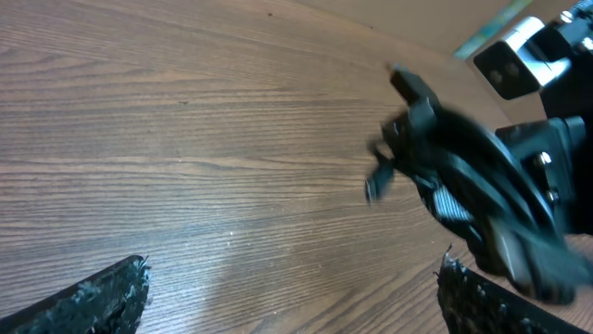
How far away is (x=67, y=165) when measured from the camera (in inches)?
9.65

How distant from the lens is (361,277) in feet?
1.084

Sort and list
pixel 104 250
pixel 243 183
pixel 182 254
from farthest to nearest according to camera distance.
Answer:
pixel 243 183
pixel 182 254
pixel 104 250

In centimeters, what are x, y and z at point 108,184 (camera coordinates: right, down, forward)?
(-16.0, 1.4, 25.3)

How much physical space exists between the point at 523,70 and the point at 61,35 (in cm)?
40.8

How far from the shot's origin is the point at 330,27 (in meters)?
0.619

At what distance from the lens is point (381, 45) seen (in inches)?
27.59

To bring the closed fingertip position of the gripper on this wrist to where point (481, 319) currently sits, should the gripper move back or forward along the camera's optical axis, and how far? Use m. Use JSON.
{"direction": "back", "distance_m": 0.020}

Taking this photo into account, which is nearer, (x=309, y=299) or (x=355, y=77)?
(x=309, y=299)

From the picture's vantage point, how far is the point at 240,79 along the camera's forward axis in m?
0.404

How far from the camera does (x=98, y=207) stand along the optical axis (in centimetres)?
24.0

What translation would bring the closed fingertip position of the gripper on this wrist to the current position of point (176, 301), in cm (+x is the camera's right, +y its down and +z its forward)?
(-9.3, 7.1, 13.7)

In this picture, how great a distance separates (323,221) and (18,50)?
1.120ft

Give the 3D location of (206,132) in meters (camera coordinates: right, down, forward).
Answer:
(-0.100, -0.039, 0.331)

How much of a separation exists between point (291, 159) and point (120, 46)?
23.1 cm

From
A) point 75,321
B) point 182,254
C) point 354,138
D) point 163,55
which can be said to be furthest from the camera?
point 354,138

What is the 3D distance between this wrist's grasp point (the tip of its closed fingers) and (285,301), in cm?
20.1

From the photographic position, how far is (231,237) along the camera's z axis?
0.925 feet

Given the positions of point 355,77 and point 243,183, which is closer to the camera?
point 243,183

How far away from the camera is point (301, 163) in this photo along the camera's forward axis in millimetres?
376

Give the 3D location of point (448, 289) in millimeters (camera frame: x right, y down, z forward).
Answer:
(45, 37, 89)

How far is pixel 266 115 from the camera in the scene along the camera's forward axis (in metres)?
0.391

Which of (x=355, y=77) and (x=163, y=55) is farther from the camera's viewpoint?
(x=355, y=77)

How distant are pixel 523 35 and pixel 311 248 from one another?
0.247m

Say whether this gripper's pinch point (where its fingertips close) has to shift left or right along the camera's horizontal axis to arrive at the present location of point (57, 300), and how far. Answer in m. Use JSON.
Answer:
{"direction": "left", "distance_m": 0.050}

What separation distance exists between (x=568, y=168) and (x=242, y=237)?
24.5 centimetres

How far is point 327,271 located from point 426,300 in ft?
0.466
